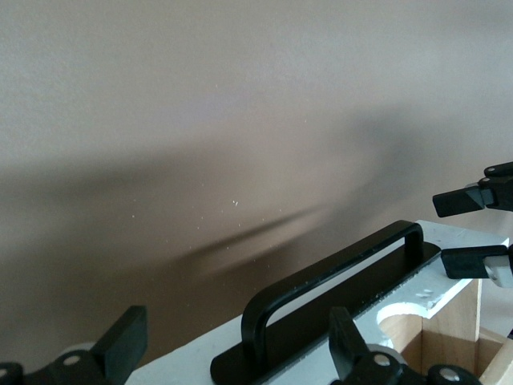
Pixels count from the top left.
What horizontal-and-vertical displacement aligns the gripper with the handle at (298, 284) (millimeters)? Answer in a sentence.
Adjust 35 mm right and 4 mm up.
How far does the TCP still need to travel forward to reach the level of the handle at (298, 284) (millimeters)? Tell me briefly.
32 mm ahead.
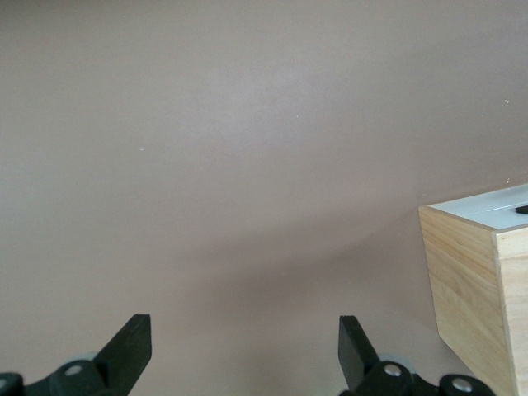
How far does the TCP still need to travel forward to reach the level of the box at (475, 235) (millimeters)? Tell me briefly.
246 mm ahead.
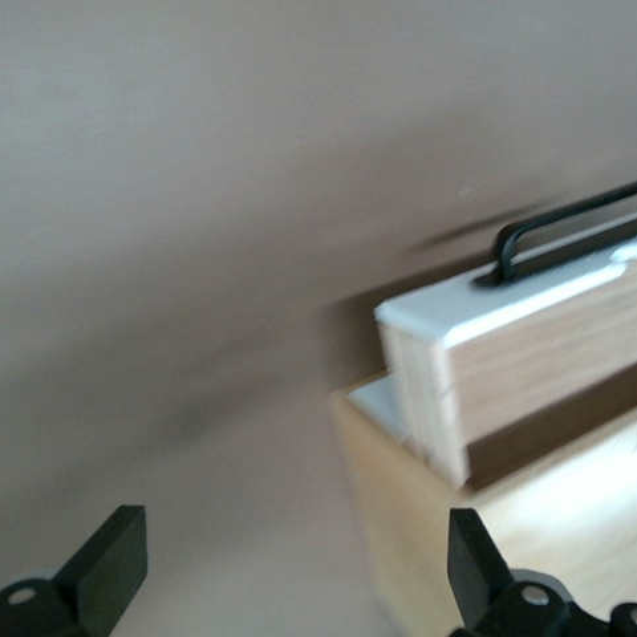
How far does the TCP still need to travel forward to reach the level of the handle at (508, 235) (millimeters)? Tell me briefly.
194 mm ahead.
